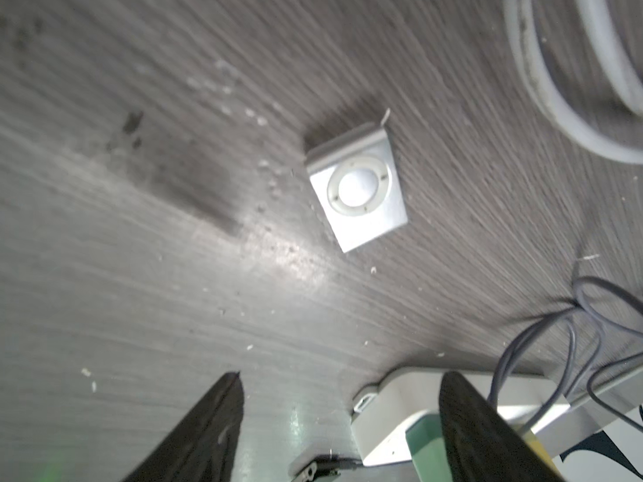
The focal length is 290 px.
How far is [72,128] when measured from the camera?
7.9cm

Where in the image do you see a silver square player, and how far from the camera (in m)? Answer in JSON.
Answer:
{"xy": [355, 194], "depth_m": 0.100}

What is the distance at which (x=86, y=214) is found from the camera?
0.305 feet

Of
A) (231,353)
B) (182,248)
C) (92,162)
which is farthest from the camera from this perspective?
(231,353)

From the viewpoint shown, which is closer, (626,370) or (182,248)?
(182,248)

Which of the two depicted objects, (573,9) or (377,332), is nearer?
(573,9)

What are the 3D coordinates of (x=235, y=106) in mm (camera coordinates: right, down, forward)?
(-25, -37, 84)

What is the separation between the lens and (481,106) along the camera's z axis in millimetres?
103

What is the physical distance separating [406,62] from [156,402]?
0.183m

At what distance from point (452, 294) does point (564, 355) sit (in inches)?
8.20

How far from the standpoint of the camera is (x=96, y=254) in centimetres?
10.2

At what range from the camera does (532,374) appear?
0.284 metres

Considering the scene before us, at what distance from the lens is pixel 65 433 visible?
154mm

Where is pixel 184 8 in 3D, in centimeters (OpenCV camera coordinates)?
(-3.2, -5.2, 6.9)

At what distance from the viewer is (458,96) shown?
0.099m

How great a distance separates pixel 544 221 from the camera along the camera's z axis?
0.152 m

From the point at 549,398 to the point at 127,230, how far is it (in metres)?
0.350

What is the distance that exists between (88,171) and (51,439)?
5.63 inches
